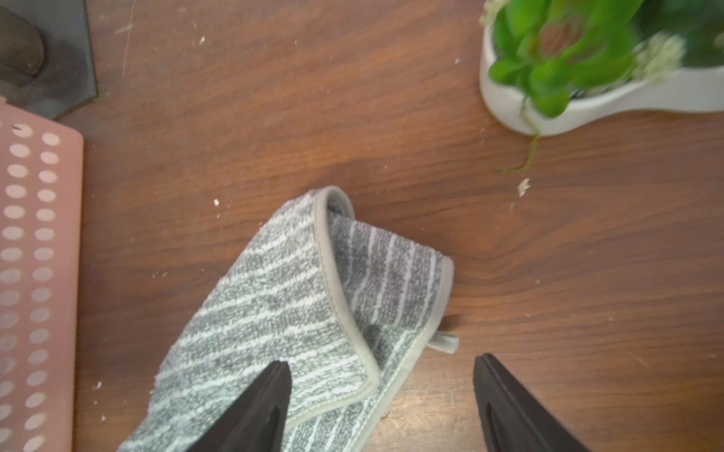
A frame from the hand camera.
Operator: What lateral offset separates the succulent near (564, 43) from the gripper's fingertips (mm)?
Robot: Approximately 77 mm to the right.
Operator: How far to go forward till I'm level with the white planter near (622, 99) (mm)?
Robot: The white planter near (622, 99): 76 mm.
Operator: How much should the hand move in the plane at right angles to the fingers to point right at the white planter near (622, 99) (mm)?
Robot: Correction is 124 mm to the right and 85 mm up.
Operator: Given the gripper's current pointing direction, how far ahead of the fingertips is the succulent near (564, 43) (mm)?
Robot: 59 mm more.
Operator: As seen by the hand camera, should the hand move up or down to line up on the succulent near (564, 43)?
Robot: Up, in its own frame.
